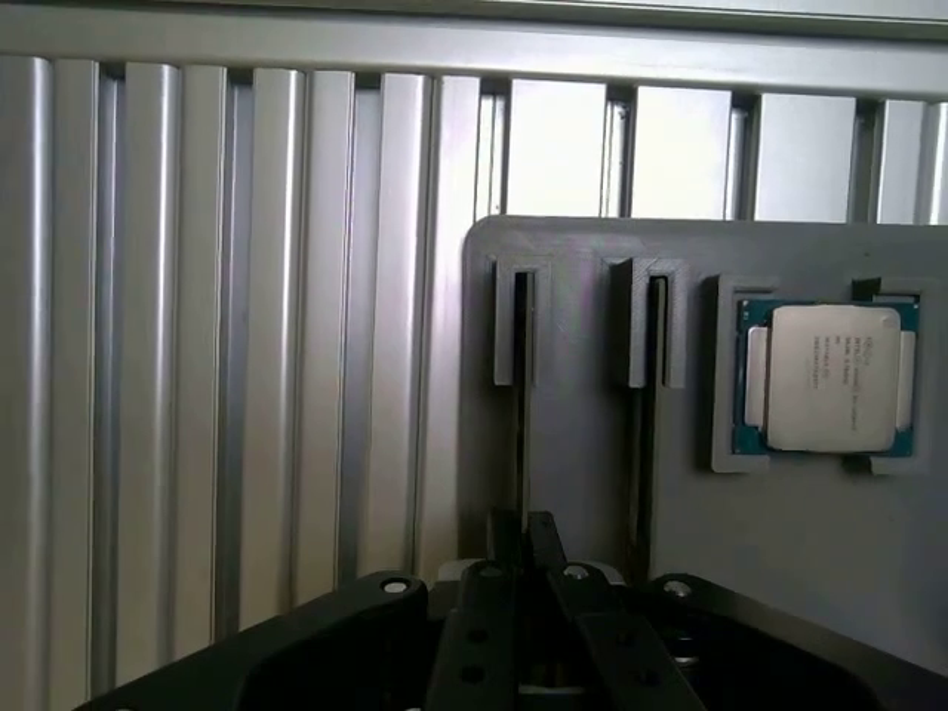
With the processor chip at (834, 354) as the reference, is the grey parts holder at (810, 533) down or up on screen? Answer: down
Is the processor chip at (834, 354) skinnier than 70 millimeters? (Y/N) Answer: Y
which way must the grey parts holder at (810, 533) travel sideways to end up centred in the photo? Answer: left
